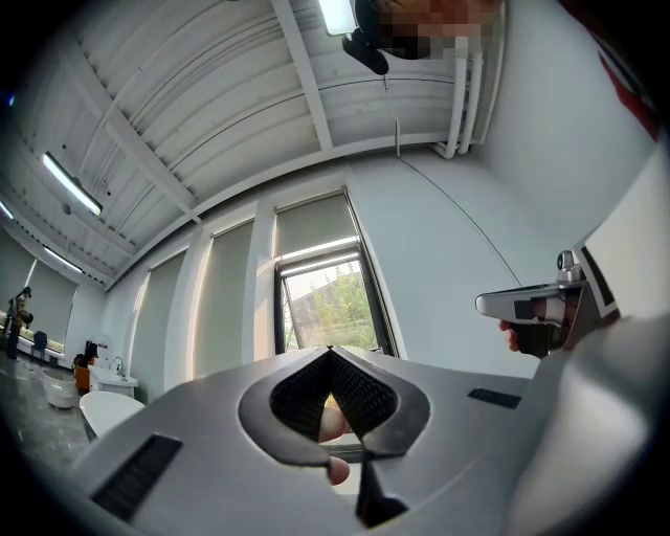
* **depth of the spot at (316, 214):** 1.40 meters
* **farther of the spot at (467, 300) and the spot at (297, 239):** the spot at (297, 239)
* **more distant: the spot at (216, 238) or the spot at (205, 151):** the spot at (216, 238)
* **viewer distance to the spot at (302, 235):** 1.32 meters
